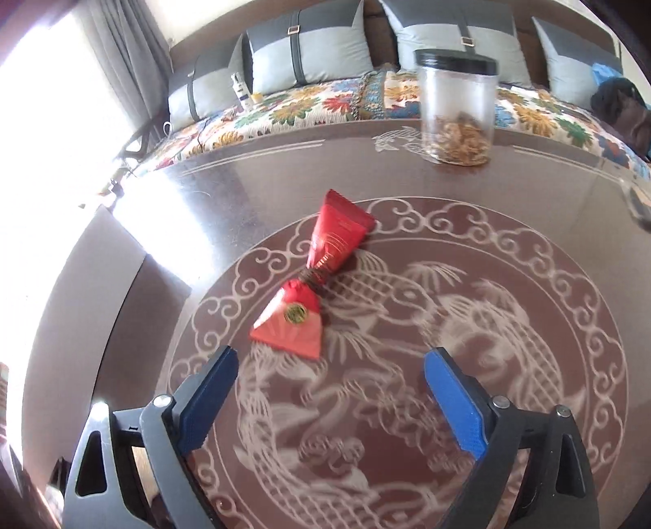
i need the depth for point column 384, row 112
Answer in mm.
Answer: 570
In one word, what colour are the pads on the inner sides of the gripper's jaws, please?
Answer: Blue
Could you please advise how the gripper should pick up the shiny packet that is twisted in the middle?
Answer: Close the jaws gently around its narrow twisted middle so the packet isn't crushed or torn.
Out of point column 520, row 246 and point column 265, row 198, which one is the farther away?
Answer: point column 265, row 198
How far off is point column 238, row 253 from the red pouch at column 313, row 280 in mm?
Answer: 105
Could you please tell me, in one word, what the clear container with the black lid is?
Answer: Jar
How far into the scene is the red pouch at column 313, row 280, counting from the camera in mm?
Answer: 171
